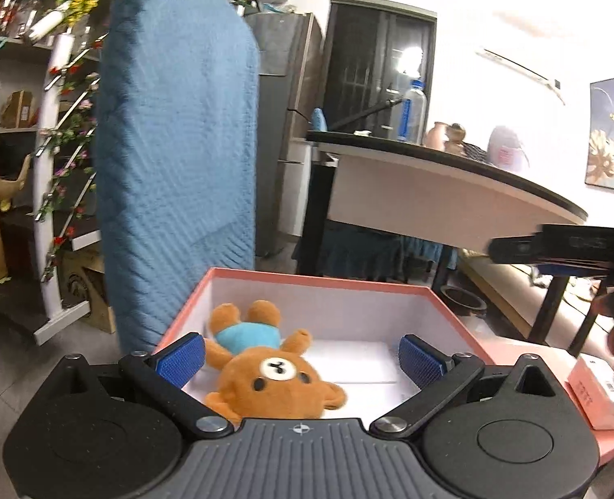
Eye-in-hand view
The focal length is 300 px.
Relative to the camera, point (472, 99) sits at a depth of 1981 mm.
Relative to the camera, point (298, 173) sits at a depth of 2031 mm.
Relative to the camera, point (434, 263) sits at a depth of 1864 mm.
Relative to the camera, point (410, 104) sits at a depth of 682 mm.
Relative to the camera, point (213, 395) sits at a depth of 262 mm.
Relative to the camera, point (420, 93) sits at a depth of 678 mm.
